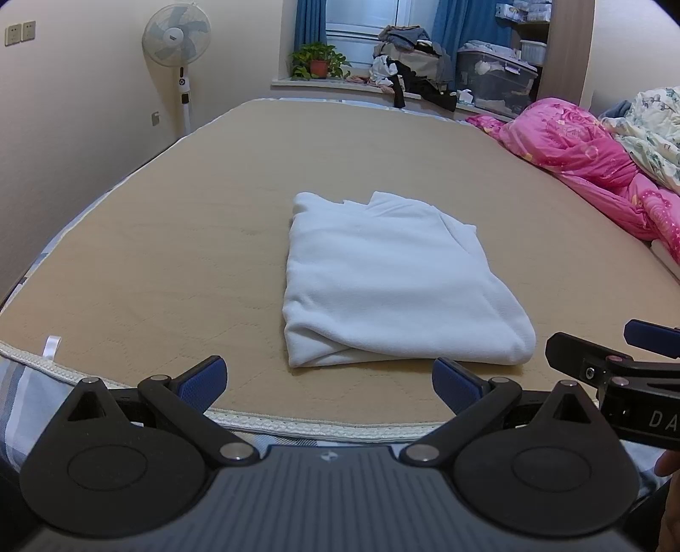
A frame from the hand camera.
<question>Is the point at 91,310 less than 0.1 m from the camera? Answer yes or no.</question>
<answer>No</answer>
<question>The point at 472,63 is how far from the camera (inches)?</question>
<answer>Roughly 66.9 in.</answer>
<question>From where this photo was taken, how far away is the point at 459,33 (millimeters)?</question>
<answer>Somewhere near 1785 mm.</answer>
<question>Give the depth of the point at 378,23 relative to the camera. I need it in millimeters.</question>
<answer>1925 mm.</answer>
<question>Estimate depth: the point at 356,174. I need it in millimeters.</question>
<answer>The point at 356,174 sits about 616 mm away.</answer>
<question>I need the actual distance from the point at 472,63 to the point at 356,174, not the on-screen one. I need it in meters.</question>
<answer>1.972 m or so.</answer>
